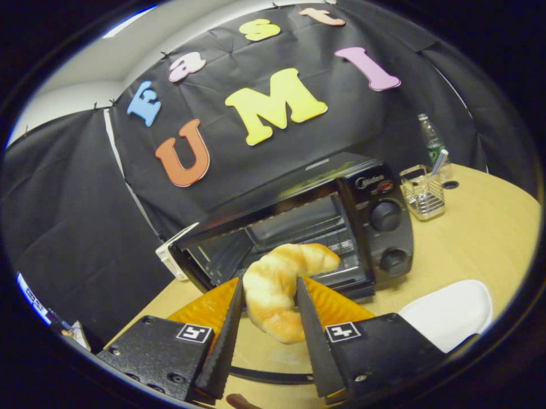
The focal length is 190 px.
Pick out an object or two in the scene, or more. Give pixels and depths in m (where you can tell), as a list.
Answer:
- wire basket (423, 199)
- croissant (280, 289): 0.118 m

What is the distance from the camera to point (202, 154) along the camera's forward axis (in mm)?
756

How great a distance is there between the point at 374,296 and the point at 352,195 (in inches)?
7.36

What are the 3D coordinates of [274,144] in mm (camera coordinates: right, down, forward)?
(7, -268, 684)

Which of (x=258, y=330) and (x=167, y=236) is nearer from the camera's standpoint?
(x=258, y=330)

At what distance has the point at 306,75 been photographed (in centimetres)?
57.4

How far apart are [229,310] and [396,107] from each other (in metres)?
0.85

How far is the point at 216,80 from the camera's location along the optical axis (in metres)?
0.65

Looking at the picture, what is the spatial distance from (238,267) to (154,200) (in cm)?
83.4

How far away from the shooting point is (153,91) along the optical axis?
28.27 inches

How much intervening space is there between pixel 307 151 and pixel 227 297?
0.66m

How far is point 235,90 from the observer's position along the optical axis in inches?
25.57

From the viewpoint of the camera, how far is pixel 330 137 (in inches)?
24.89

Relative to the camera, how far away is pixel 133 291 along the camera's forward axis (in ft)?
2.22

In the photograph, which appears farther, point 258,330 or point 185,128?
point 185,128

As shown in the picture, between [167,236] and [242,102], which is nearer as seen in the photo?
[242,102]

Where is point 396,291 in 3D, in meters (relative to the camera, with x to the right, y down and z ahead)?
(0.186, 0.146, 0.198)

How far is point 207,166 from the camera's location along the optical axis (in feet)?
2.51
